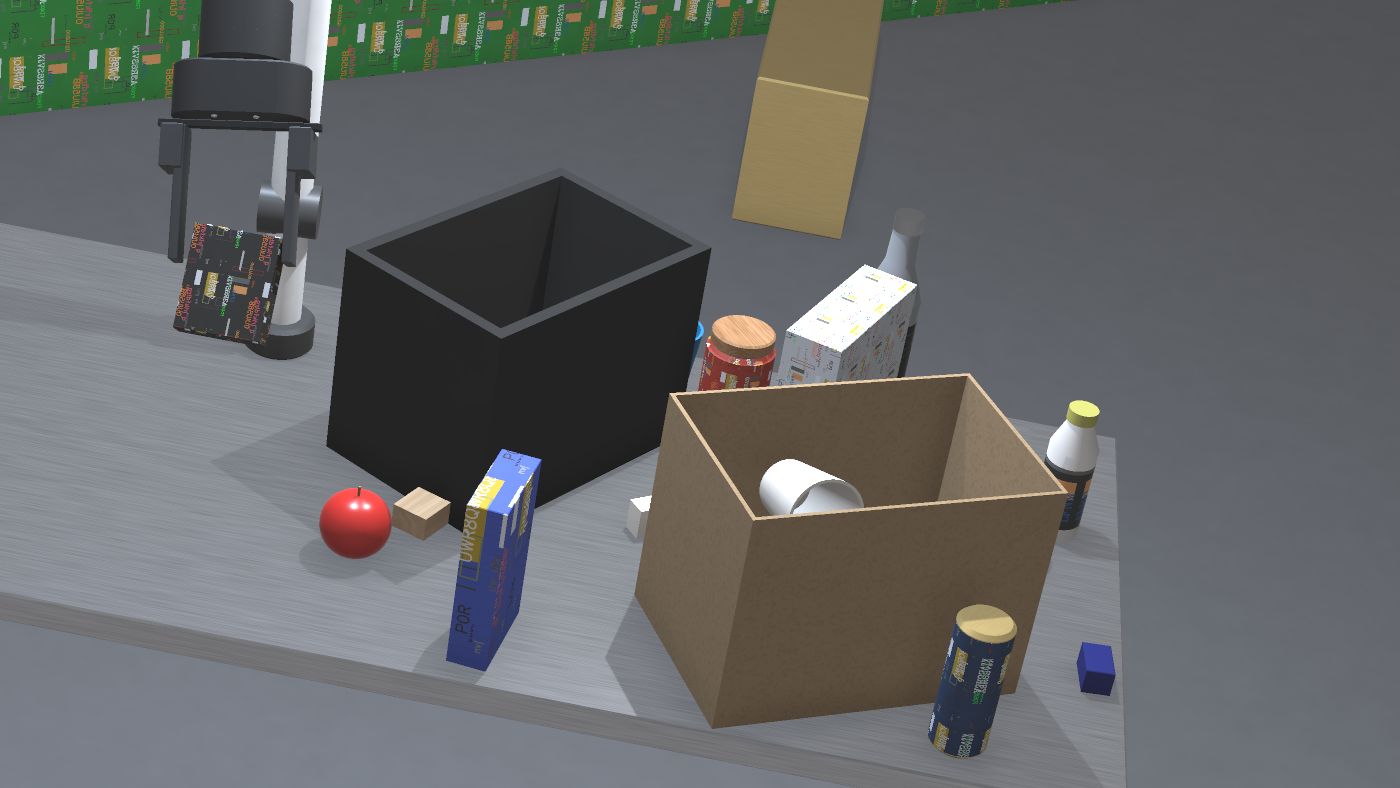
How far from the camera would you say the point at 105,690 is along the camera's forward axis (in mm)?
3681

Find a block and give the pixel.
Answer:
[420,513]

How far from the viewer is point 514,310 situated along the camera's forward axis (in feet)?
9.217

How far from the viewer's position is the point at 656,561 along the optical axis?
8.179 ft

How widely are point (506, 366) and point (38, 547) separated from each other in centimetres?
44.9

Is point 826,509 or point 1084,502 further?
point 1084,502

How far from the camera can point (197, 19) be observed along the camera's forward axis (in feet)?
16.914

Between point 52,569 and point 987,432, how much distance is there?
0.849 m

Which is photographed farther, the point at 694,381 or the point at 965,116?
the point at 965,116

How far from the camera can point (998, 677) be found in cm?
237.2

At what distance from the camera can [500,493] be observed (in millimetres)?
2357

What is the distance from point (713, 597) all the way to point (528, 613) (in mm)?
211

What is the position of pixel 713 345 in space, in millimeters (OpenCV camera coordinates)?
(13, -48, 2738)

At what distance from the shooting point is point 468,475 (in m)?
2.562

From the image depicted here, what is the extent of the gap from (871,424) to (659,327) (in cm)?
25.8

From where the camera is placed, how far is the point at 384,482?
2644 millimetres

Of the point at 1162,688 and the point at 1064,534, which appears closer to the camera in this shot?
the point at 1064,534

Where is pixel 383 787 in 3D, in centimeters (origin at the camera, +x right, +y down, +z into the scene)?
(-41.3, 51.4, 359.9)
